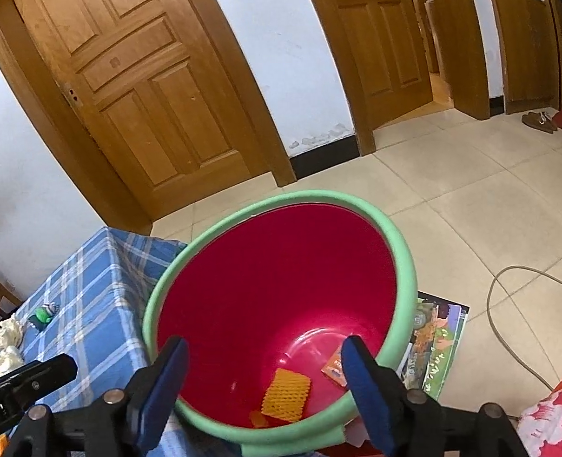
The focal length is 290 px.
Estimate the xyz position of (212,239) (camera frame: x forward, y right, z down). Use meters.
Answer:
(0.316, -0.078, 0.012)

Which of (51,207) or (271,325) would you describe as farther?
(51,207)

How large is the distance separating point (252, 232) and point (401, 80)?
173.0cm

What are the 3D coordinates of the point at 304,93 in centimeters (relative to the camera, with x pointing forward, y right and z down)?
(116.4, 11.0, -59.9)

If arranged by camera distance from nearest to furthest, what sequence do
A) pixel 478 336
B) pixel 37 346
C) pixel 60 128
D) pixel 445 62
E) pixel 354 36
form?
pixel 37 346
pixel 478 336
pixel 60 128
pixel 354 36
pixel 445 62

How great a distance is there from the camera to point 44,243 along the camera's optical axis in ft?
4.07

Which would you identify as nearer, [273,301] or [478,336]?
[273,301]

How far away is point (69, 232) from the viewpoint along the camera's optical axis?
1.26 metres

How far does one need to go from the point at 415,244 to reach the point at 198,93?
3.845 feet

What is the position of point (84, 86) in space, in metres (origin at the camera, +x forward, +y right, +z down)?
(1.079, -0.974, -0.778)

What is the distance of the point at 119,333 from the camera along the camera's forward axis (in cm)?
21.5

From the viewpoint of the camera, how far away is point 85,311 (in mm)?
261

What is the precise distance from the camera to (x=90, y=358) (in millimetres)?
203

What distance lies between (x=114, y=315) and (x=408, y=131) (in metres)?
1.65

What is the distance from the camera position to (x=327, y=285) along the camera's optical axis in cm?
37.7

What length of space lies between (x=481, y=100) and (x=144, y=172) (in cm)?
203.7

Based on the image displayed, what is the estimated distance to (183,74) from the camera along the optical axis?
1.19 m

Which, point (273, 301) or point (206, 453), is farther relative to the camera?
point (273, 301)

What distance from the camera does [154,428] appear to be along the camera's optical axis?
0.198ft

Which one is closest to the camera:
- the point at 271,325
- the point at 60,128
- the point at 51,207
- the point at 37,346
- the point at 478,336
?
the point at 37,346

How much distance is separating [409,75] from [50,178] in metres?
2.14

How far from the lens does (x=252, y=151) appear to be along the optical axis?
58.65 inches

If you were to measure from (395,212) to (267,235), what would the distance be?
82.1cm
